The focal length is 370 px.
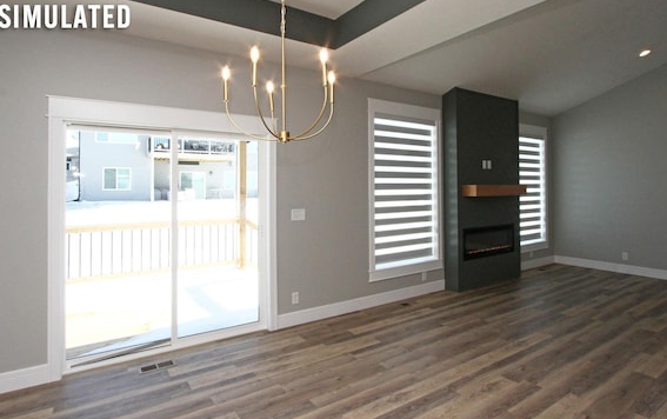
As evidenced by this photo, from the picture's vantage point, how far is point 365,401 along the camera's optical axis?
8.36 ft

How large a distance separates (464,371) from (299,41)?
3172 millimetres

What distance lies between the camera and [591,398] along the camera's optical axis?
8.28ft

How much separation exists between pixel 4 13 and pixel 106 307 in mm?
3009

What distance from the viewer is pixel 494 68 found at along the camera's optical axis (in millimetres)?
4775

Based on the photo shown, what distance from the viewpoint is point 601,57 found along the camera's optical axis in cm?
501

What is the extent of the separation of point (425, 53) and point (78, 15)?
327 cm

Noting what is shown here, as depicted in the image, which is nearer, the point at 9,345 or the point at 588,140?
the point at 9,345

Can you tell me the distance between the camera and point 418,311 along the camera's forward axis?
448 cm

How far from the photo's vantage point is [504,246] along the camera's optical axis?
5.94 m

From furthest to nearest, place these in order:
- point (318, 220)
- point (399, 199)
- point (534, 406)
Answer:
point (399, 199)
point (318, 220)
point (534, 406)

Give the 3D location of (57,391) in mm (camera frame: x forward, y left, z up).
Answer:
(2785, 2061, -1357)

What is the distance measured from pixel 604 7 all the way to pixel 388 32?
2.43 m

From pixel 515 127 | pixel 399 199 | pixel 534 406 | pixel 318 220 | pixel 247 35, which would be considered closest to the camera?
pixel 534 406

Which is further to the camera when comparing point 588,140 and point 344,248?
point 588,140

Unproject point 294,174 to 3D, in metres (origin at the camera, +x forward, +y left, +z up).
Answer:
(4.06, 0.42, 0.38)

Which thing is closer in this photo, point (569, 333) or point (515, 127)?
point (569, 333)

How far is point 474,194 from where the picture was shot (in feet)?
17.0

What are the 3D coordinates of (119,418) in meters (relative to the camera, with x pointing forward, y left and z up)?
(2.42, 1.39, -1.36)

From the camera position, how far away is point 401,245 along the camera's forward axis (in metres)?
5.02

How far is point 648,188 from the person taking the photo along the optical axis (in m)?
5.98

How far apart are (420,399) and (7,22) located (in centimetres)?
406

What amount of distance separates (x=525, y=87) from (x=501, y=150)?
971 millimetres
